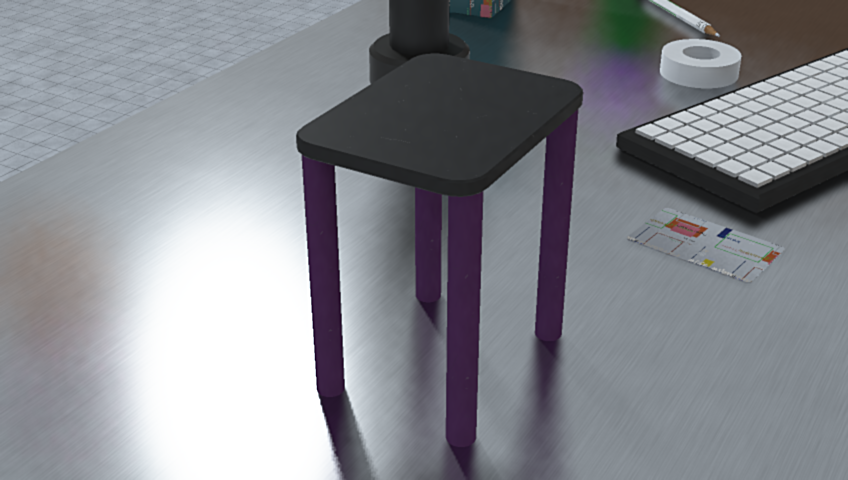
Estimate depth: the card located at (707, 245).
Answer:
Looks like 28.4 in.
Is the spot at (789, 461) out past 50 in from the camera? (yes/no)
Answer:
No.
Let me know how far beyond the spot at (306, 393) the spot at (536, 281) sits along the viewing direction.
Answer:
3.7 in, approximately.
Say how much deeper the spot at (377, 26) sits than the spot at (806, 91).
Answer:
Estimated 7.1 in.
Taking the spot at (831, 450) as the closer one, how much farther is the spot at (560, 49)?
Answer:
Around 18.6 in deeper.
